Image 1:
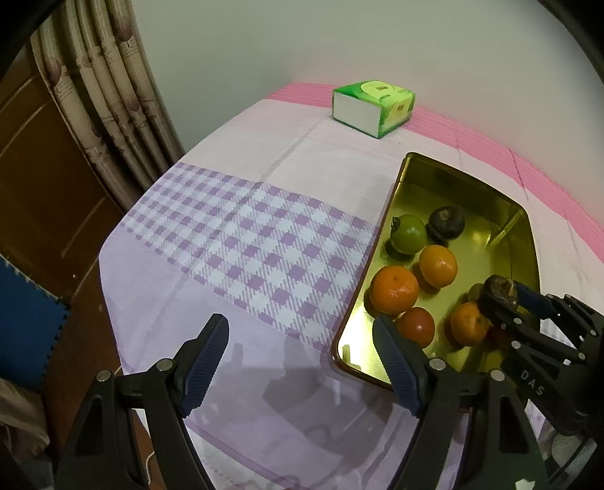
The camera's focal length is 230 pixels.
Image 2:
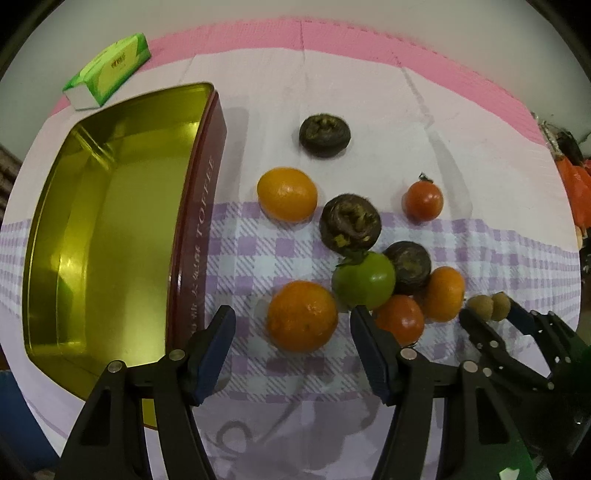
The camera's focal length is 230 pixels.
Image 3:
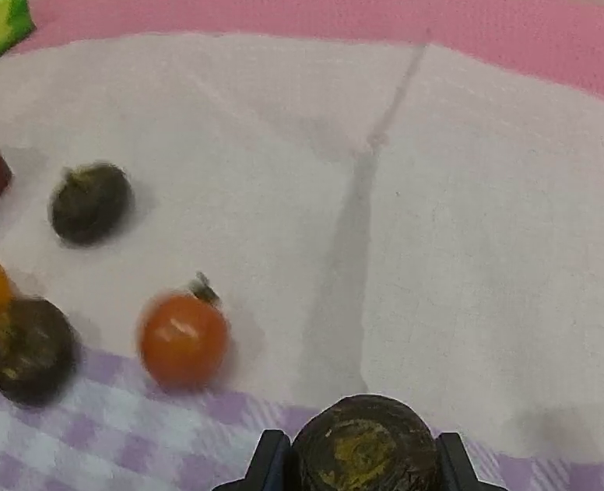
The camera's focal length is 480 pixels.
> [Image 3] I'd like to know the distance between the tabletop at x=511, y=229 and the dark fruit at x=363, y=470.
0.134 metres
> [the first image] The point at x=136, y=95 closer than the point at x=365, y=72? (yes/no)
no
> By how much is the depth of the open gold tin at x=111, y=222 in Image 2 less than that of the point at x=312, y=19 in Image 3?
0.183 metres
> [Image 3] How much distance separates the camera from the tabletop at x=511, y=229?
0.191 metres
